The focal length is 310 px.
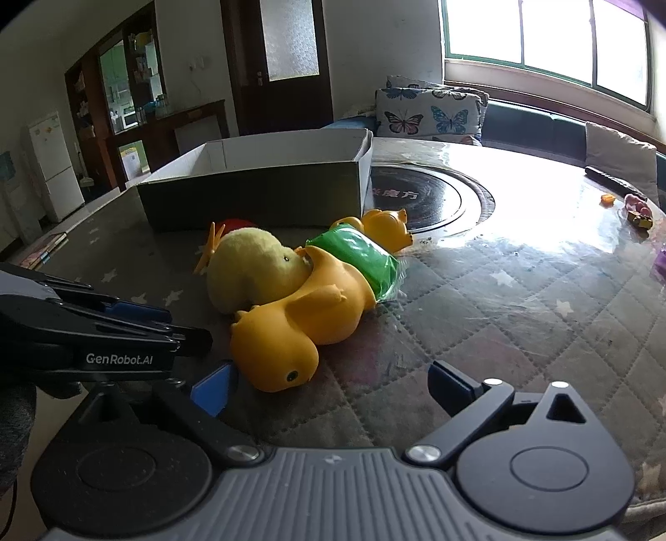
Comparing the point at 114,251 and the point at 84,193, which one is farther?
the point at 84,193

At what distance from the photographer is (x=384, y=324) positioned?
203mm

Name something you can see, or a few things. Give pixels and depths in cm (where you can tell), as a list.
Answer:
- bright window [545,37]
- dark wooden door [283,62]: 207.1 cm
- white fridge [52,162]
- cabinet [121,96]: 277.5 cm

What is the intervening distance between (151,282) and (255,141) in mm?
290

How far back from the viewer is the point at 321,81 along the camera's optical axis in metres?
1.90

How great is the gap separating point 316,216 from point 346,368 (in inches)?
6.98

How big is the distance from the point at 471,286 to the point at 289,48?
269.6 centimetres

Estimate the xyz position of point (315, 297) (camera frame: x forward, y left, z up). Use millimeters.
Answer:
(160, 10, -4)

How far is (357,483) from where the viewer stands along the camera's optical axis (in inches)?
1.84

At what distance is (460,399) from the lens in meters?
0.10

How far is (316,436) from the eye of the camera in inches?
5.74

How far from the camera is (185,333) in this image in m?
0.17

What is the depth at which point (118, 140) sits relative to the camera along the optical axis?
1873mm

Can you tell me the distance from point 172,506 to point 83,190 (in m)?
4.67

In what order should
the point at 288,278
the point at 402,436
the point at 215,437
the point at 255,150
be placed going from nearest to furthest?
1. the point at 215,437
2. the point at 402,436
3. the point at 288,278
4. the point at 255,150

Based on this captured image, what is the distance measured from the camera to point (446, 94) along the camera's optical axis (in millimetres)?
1355

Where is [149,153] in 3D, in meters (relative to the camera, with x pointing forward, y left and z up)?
(2.522, 1.872, 1.385)

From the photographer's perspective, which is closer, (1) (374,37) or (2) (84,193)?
(1) (374,37)
